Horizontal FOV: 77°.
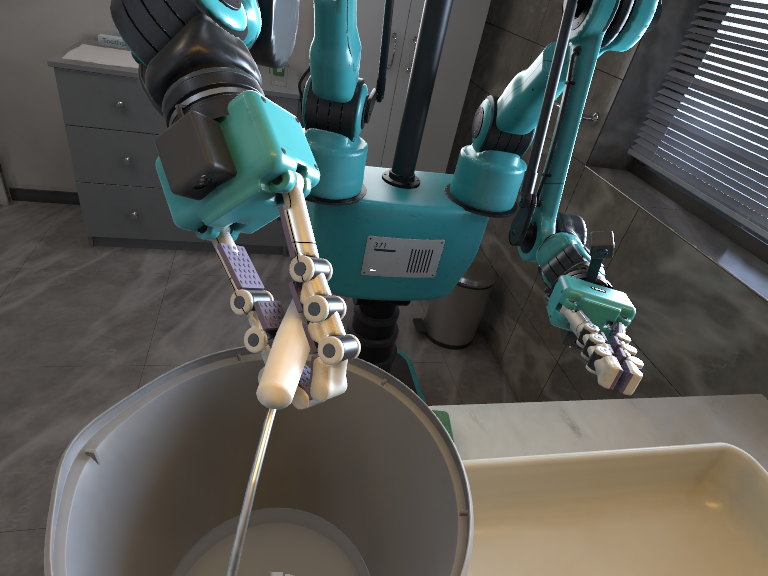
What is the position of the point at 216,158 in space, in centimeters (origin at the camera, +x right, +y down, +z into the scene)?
(-8.8, -6.8, 25.2)

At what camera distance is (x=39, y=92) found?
7.399ft

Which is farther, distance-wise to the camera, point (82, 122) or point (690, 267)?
point (82, 122)

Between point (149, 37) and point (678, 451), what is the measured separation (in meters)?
0.73

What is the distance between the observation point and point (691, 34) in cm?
139.0

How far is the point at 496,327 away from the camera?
7.129 feet

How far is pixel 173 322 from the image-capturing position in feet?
6.52

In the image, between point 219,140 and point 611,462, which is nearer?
point 219,140

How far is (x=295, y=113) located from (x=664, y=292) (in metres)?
1.60

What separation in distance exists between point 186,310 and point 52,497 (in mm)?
1873

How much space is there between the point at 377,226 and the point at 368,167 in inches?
7.80

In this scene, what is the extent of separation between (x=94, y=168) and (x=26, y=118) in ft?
1.98

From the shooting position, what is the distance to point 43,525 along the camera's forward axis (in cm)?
127.5

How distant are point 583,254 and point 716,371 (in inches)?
30.00

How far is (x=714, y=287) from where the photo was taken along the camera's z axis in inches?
45.38

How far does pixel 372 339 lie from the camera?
1262 mm

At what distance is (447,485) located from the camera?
380 millimetres

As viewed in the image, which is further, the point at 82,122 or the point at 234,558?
the point at 82,122

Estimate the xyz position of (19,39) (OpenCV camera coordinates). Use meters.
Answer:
(-1.613, -1.099, 2.122)

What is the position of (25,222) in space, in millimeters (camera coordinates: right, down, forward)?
(-1773, -324, 2372)

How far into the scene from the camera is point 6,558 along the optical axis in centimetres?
119.9

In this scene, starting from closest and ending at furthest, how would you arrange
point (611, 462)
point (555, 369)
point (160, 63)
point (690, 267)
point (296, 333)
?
point (296, 333), point (160, 63), point (611, 462), point (690, 267), point (555, 369)

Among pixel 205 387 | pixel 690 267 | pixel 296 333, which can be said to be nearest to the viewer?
pixel 296 333
